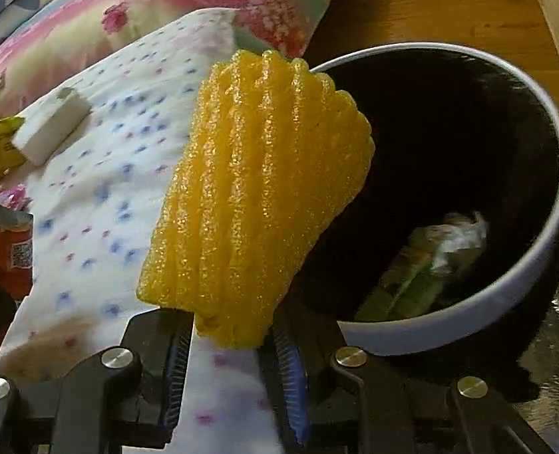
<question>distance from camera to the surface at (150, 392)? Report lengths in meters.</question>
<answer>Roughly 0.072 meters.</answer>
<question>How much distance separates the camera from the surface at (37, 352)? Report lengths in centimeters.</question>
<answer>Close to 16.8 centimeters.</answer>
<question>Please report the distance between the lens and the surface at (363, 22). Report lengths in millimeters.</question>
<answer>I'd say 1119 millimeters.</answer>
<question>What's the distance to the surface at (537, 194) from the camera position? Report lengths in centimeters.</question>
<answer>The surface at (537, 194) sits about 18.5 centimeters away.</answer>
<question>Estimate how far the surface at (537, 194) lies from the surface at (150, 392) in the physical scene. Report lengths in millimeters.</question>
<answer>It's about 202 millimeters.</answer>
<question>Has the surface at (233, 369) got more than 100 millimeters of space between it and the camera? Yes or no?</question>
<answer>Yes.</answer>
